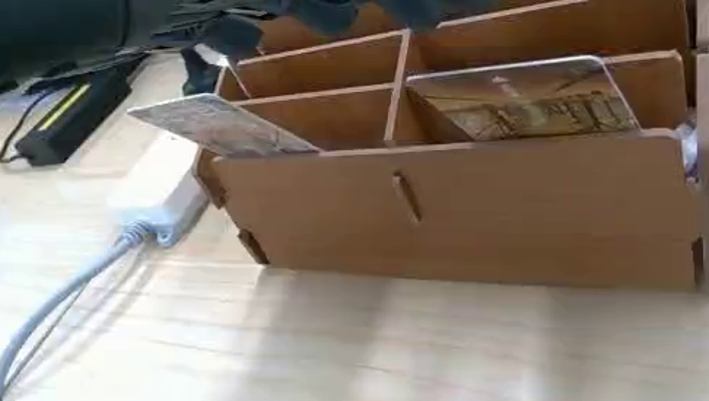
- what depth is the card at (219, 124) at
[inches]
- The camera is 8.4 inches from the card at (219, 124).
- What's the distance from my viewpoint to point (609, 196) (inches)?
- About 7.3 inches from the camera.
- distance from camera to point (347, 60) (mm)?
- It's about 240 millimeters away.
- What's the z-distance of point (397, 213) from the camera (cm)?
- Point (397, 213) sits about 22.9 centimeters away.
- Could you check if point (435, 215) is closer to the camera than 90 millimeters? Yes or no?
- No
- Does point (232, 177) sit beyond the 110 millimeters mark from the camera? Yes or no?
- Yes
